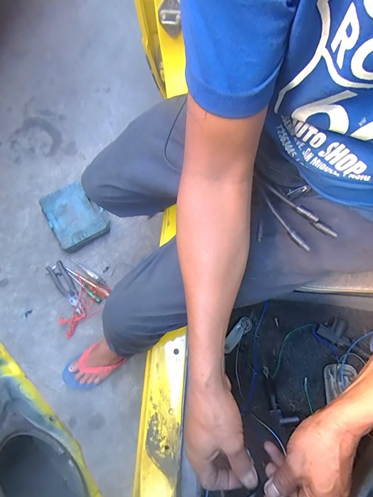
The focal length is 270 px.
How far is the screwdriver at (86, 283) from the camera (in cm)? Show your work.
Opposite edges: (66, 269), (109, 293)
Real span parallel to the image plane ~ 17.0 cm
Span in the image = sqrt((109 - 66)**2 + (293 - 269)**2) = 49 px
Depth = focal length * real span / span in the image = 270 * 17.0 / 49 = 93.7 cm
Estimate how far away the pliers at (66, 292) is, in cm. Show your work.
Opposite edges: (50, 266), (83, 312)
Real span parallel to the image plane ~ 19.3 cm
Span in the image = sqrt((83 - 50)**2 + (312 - 266)**2) = 57 px
Depth = focal length * real span / span in the image = 270 * 19.3 / 57 = 91.4 cm
